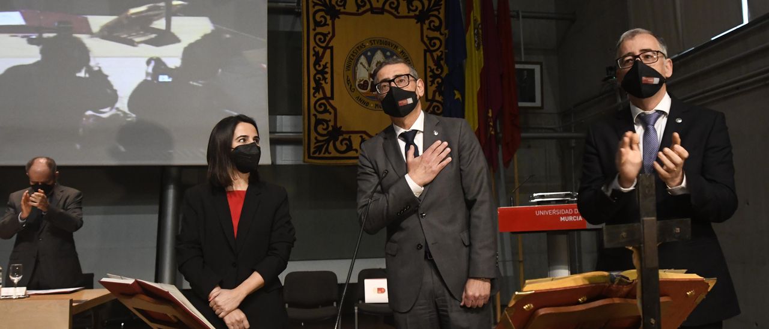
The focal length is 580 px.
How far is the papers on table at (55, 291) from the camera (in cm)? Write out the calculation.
Opposite edges: (26, 293), (83, 289)
Actual span ≈ 30.4 cm
Span in the image = √((83 − 26)² + (293 − 289)²) = 57 px
Distance from the camera = focal length × actual span / span in the image = 580 × 30.4 / 57 = 309.3 cm
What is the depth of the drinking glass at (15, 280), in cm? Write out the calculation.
Opposite edges: (16, 263), (15, 298)
Actual span ≈ 17.6 cm
Span in the image = √((16 − 15)² + (298 − 263)²) = 35 px
Distance from the camera = focal length × actual span / span in the image = 580 × 17.6 / 35 = 291.7 cm
